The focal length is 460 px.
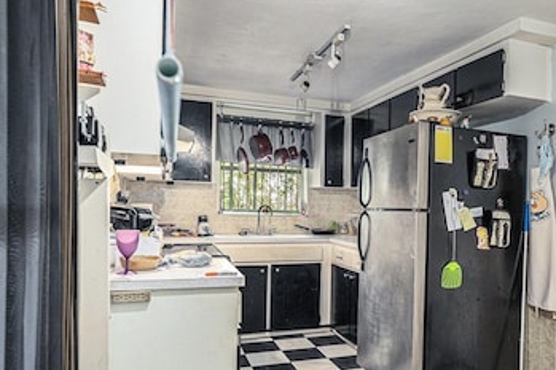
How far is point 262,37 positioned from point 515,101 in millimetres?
1681

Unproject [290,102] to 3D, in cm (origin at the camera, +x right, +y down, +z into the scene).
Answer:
(17, -84, 485)

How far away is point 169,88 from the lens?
47 centimetres

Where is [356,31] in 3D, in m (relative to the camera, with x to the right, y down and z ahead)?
(0.51, -0.96, 2.87)

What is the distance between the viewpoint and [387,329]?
9.50ft

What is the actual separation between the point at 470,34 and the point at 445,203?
109 cm

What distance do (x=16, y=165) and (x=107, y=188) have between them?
89 centimetres

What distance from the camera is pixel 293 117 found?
499 cm

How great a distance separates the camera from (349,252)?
407 centimetres

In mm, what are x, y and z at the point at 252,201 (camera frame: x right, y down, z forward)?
(-236, 192, 5023)

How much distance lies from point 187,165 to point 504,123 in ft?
9.57

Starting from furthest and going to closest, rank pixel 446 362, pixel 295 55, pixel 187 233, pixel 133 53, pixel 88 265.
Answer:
pixel 187 233, pixel 295 55, pixel 446 362, pixel 133 53, pixel 88 265

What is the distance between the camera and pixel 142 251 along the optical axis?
2231 mm

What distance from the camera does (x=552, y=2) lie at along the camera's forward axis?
2246 millimetres

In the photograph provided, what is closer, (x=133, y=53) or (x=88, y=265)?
(x=88, y=265)

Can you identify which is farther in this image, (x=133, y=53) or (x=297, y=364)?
(x=297, y=364)

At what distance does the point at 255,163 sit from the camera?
16.0 ft

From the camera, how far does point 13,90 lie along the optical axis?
32.7 inches

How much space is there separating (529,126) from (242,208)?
10.0 ft

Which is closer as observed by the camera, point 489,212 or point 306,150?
point 489,212

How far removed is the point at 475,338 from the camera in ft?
8.57

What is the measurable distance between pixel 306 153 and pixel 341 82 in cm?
107

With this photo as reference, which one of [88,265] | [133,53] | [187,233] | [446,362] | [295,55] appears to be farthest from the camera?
[187,233]
